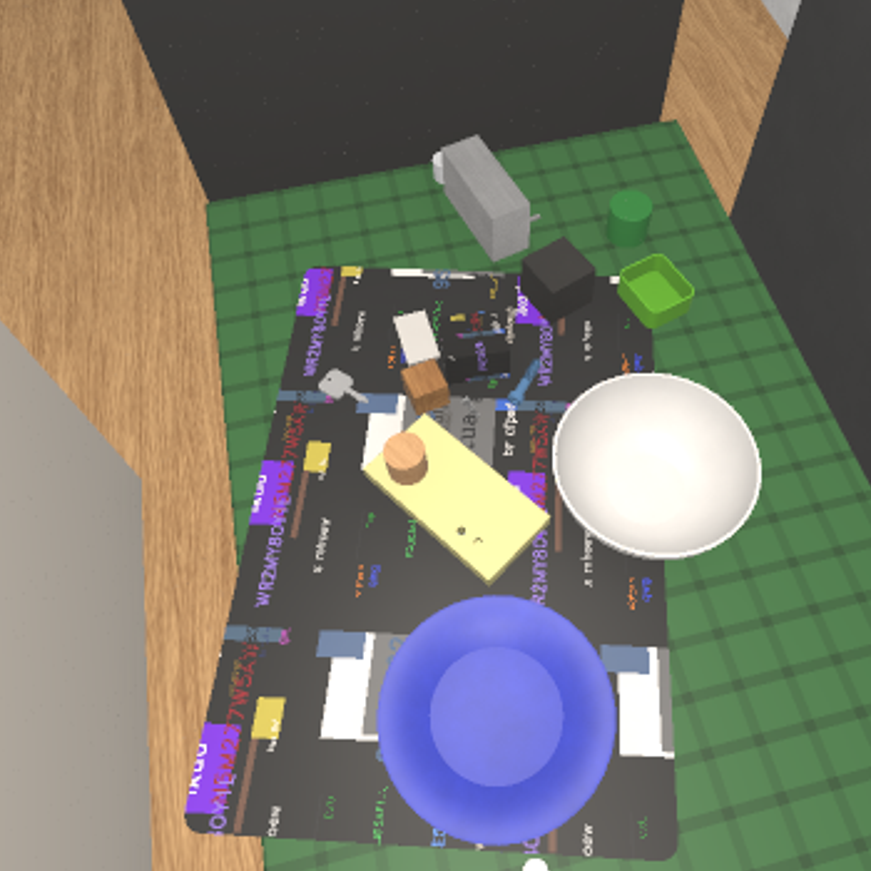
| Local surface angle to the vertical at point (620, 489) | 90° |
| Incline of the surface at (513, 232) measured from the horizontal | 90° |
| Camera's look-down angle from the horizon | 60° |
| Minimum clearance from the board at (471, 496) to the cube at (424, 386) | 0.3 inches |
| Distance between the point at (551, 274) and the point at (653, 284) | 5.1 inches |
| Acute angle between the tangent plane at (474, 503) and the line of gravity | 90° |
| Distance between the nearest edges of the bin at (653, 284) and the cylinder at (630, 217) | 1.5 inches |
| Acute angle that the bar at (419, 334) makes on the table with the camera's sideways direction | 74° |
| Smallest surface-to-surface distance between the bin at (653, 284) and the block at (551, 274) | 1.2 inches |
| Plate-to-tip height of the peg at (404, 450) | 1.3 inches |
